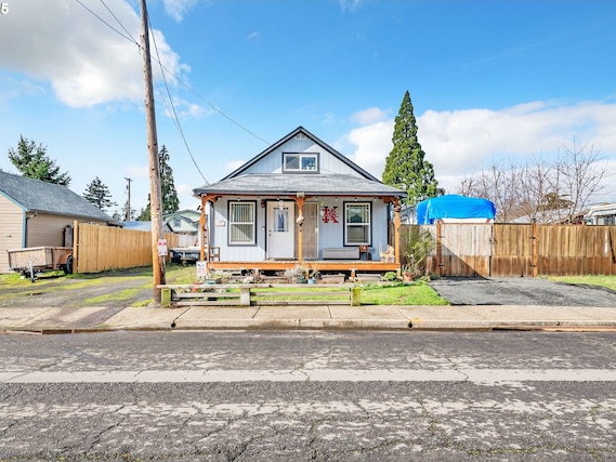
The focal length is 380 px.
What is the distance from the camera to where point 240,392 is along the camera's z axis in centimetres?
426

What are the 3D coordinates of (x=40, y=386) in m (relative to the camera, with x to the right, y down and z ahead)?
(-3.15, 1.84, 4.42)

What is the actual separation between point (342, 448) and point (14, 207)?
68.3 ft

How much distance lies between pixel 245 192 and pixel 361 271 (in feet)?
17.3

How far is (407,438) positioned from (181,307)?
24.1 ft

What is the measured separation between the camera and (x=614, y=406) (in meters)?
3.95

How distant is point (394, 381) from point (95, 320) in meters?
6.73

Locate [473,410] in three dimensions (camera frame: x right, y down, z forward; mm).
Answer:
(1666, 1808, 3805)

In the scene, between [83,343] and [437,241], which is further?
[437,241]

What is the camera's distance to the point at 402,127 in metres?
37.2

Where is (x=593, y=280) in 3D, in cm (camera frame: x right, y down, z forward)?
(1047, 182, 1389)

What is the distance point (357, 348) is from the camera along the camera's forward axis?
6139 mm

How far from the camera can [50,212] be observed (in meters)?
19.4

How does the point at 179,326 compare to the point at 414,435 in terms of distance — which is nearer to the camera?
the point at 414,435

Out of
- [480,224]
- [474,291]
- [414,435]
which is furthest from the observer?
[480,224]

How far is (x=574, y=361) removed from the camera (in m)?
5.49

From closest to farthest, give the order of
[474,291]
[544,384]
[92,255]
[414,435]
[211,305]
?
[414,435] → [544,384] → [211,305] → [474,291] → [92,255]

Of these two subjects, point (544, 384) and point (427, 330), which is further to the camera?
point (427, 330)

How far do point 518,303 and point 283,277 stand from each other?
24.6ft

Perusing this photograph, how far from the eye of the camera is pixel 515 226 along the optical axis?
15.4m

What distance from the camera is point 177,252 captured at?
2696 cm

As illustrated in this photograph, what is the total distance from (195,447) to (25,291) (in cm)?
1242

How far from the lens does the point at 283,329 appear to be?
770 cm
